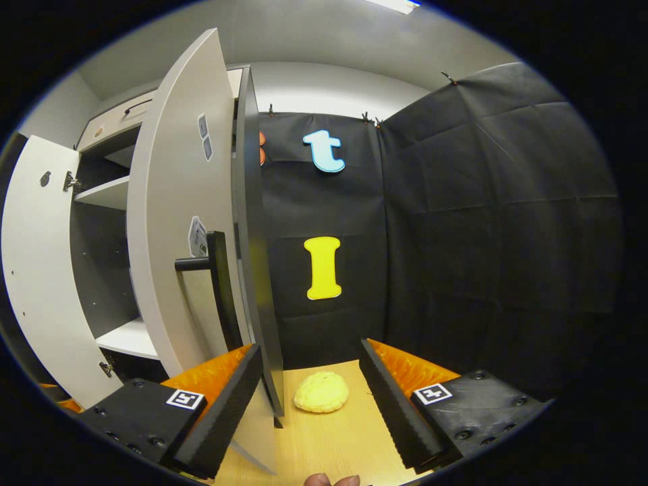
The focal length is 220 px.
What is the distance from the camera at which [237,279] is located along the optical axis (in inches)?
12.72

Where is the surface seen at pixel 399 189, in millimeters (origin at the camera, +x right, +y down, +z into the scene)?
(373, -295, 984)

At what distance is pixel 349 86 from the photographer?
1.271 m

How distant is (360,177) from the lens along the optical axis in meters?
1.062

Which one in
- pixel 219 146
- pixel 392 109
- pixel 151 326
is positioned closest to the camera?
pixel 151 326

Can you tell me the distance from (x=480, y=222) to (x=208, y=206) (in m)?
0.784

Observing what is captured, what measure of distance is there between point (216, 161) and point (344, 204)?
32.72 inches

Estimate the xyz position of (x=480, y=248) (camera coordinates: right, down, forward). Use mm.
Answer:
(549, 15, 611)

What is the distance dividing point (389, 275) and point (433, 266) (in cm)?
29.1

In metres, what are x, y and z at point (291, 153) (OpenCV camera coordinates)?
(-0.151, -0.498, 0.970)

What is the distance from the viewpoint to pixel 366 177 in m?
1.072

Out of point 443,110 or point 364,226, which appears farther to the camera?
point 364,226

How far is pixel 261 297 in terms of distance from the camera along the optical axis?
1.308 feet

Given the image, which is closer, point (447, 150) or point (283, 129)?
point (447, 150)

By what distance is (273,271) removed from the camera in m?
0.937

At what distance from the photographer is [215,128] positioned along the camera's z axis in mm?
226

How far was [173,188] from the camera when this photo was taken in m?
0.124

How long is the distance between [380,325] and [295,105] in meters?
1.514

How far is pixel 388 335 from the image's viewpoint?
1.049 metres

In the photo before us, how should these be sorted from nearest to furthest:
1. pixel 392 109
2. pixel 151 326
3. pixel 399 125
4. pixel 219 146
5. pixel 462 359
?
1. pixel 151 326
2. pixel 219 146
3. pixel 462 359
4. pixel 399 125
5. pixel 392 109

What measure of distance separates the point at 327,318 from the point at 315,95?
1.520 metres

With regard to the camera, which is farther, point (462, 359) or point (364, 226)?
point (364, 226)

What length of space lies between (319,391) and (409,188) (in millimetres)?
975
